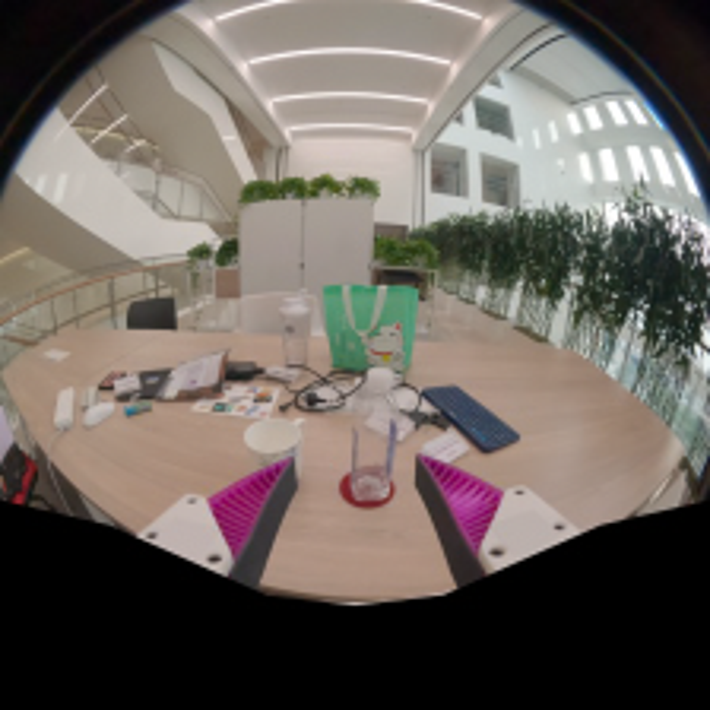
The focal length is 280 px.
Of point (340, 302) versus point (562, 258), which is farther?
point (562, 258)

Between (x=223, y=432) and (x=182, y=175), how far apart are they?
5.56 meters

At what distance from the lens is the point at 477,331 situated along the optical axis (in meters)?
3.82

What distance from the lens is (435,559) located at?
28.1 centimetres

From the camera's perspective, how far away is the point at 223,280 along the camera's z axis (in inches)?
124.28

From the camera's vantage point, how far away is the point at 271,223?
2808 millimetres

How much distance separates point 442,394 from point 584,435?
1.415 feet

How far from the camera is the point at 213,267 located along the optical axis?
3.10m

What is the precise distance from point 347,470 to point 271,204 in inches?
122.50

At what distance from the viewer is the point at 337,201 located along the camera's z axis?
2.77 m

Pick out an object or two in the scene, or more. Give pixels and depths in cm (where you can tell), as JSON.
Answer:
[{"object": "clear plastic bottle", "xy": [375, 442]}, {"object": "round wooden table", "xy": [556, 407], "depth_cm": 64.7}]

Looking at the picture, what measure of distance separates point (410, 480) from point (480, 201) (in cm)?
682.9

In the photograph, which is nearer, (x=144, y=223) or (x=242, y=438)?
(x=242, y=438)

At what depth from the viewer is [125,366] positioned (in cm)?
78.1

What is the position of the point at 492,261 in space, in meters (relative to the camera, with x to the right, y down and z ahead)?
(1.870, -1.264, 3.331)

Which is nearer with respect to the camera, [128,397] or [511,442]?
[511,442]

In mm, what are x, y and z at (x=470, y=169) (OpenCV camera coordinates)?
(2794, -4511, 5229)

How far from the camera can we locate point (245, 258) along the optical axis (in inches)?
115.79
